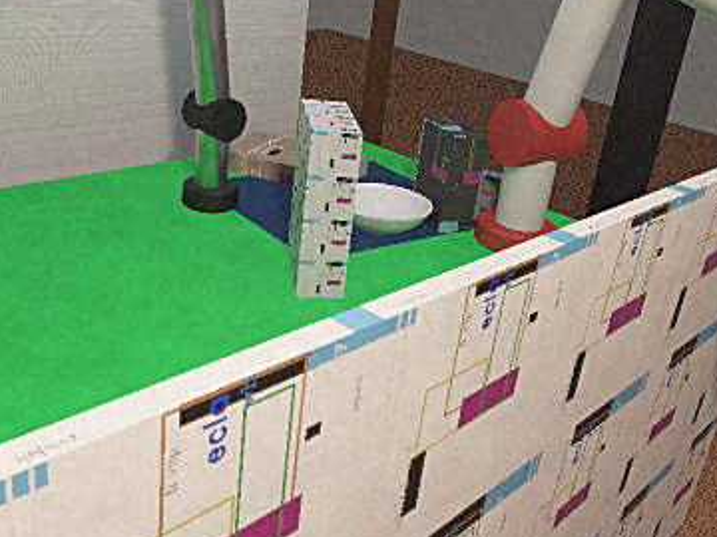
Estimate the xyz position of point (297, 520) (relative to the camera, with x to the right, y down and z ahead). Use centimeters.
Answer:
(-3.6, 14.9, 48.1)

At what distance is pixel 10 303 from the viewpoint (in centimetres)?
91.0

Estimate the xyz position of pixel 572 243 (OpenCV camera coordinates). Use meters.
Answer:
(0.167, -0.019, 0.627)

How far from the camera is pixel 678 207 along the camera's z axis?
2.556 ft

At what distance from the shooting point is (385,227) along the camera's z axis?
1.186m

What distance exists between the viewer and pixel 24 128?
1371 millimetres

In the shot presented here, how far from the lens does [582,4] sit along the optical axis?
104.0cm

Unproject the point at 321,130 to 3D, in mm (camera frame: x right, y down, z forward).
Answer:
(-41, -157, 919)

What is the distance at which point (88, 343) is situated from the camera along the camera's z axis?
853 millimetres

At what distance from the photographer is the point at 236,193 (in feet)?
4.047

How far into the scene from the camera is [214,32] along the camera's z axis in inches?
43.91

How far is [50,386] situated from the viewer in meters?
0.776
